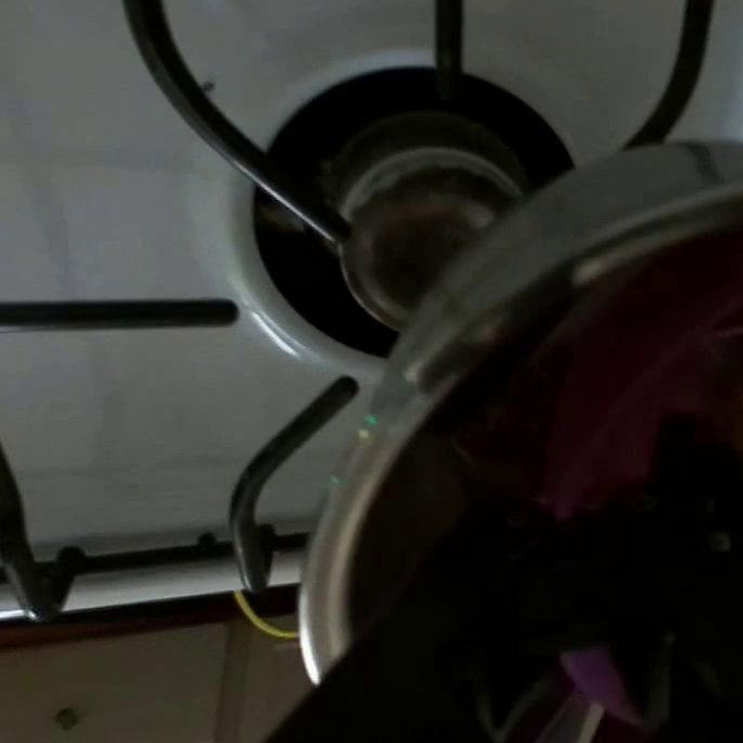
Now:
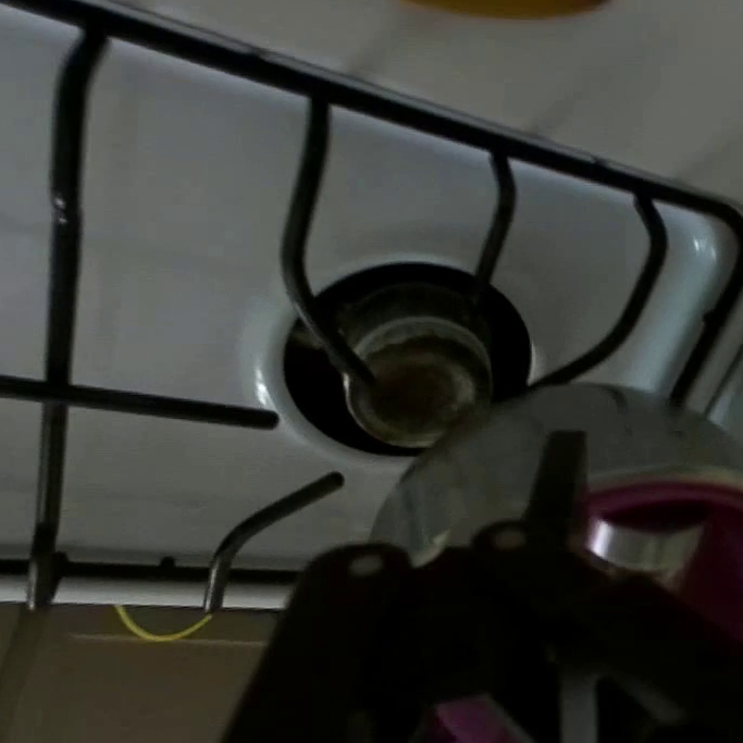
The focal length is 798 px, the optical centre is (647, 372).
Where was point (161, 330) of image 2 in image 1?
[82, 232]
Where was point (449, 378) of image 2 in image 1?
[471, 226]
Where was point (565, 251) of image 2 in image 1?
[586, 8]
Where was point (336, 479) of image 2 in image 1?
[348, 386]
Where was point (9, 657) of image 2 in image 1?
[215, 679]
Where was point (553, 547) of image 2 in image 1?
on the gripper
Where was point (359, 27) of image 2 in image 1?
out of view
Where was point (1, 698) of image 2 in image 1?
[216, 717]
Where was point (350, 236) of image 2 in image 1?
[280, 40]
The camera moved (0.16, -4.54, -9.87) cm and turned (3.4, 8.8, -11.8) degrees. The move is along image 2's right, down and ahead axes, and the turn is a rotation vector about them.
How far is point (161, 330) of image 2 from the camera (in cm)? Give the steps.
In image 1: (82, 232)
Lens distortion: small
Without the rotation = (82, 232) rotated by (-3.4, -8.8, 11.8) degrees = (-72, 126)
Parallax in x = -72 − 161 = -233 px
Pixels from centre = -72 − 647 = -719 px
Depth = (focal length × move right − pixels from centre × move ahead) / parallax = (798 × 0.16 − (-719) × (-9.87)) / (-233) = (127.68 − 7096.53) / (-233) = -6968.85 / (-233) = 29.9 cm
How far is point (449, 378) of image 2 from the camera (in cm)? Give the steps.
In image 1: (471, 226)
Lens distortion: small
Without the rotation = (471, 226) rotated by (-3.4, -8.8, 11.8) degrees = (371, 222)
Parallax in y = 222 − 378 = -156 px
Pixels from centre = 222 − 372 = -150 px
Depth = (focal length × move down − pixels from centre × move ahead) / parallax = (798 × (-4.54) − (-150) × (-9.87)) / (-156) = (-3622.92 − 1480.5) / (-156) = -5103.42 / (-156) = 32.7 cm
